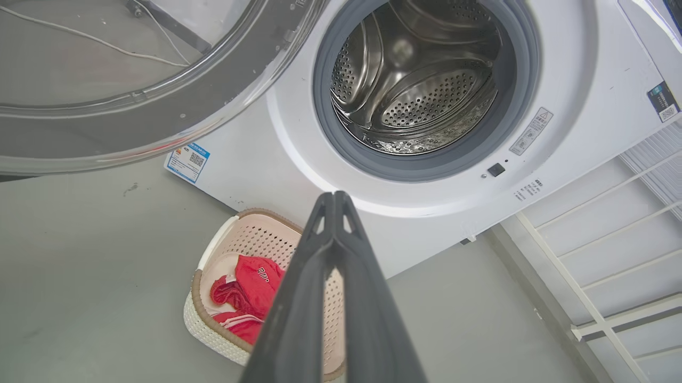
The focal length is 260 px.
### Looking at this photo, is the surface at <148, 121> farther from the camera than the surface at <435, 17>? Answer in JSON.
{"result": false}

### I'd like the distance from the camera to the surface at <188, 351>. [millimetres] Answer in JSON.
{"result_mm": 430}

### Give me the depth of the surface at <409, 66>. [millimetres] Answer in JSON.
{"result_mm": 743}

